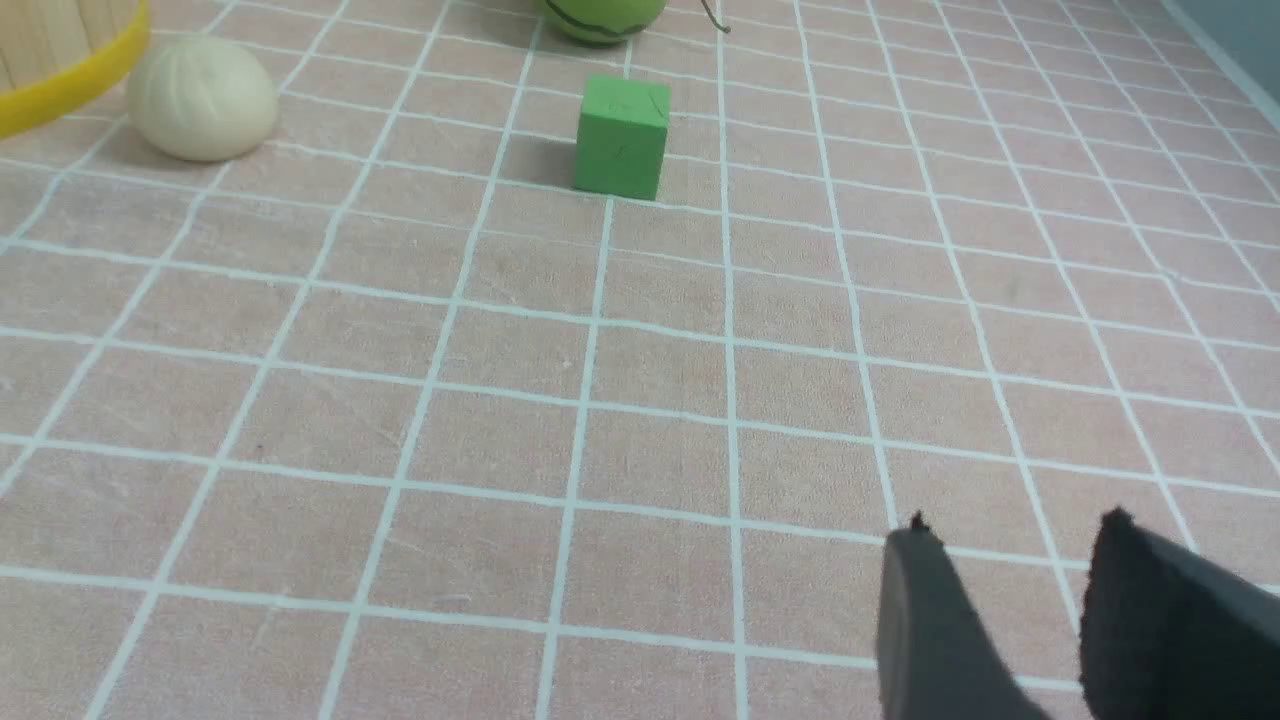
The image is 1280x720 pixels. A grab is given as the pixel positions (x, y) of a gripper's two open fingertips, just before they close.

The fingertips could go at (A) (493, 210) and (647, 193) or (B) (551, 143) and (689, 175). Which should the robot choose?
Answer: B

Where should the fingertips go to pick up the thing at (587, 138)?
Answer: [[552, 145], [685, 165]]

